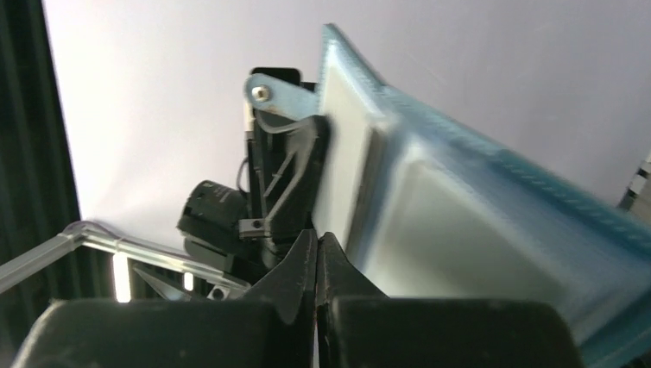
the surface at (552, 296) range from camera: 3.9 in.
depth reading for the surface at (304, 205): 7.8 in.
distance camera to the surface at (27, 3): 65.7 in.
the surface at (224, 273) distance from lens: 13.0 in.
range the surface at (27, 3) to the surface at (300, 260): 87.1 in.
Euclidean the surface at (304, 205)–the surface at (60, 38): 27.0 in.
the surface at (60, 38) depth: 25.4 in.
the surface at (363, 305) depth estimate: 1.4 in.
